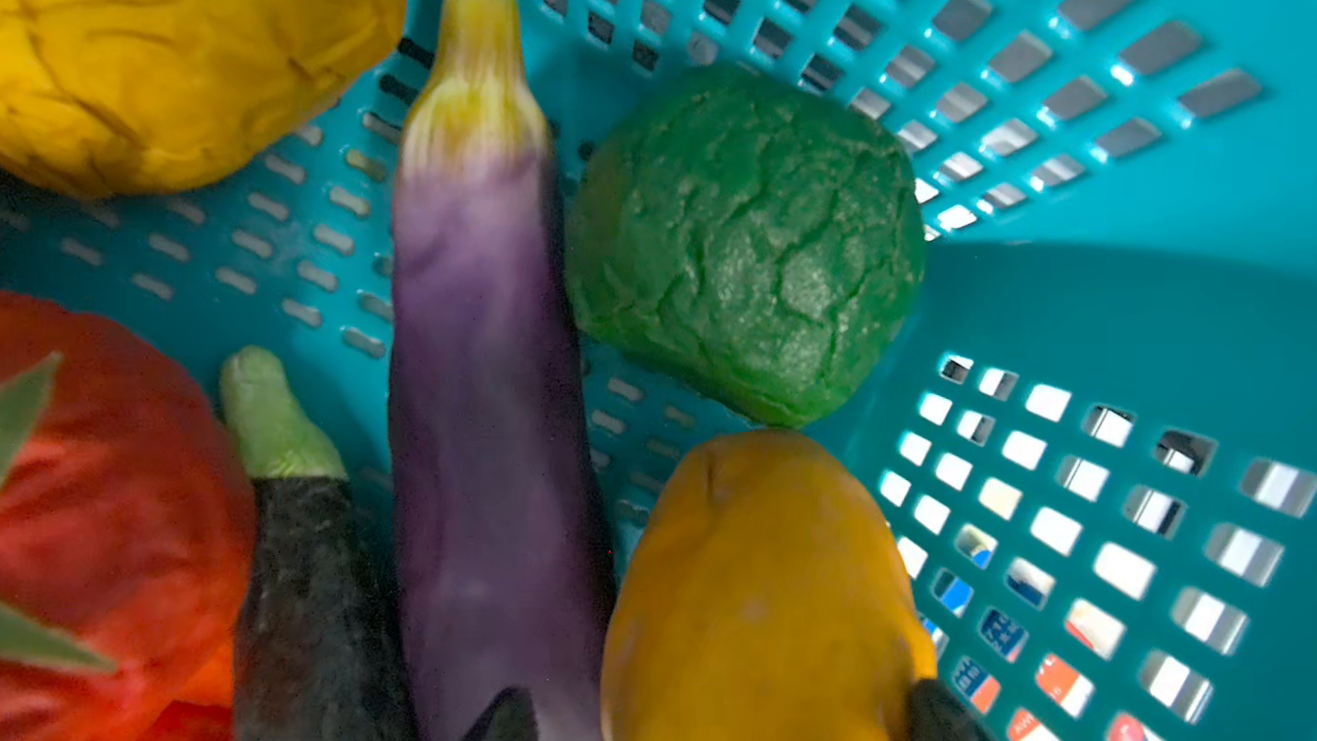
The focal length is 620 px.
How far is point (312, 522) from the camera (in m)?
0.124
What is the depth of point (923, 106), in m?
0.109
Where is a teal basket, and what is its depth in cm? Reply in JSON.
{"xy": [1206, 438], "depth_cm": 10.2}
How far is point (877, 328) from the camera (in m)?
0.104
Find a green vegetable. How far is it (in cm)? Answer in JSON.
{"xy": [746, 246], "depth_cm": 9.8}
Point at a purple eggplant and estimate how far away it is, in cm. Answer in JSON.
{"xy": [502, 537], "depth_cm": 10.8}
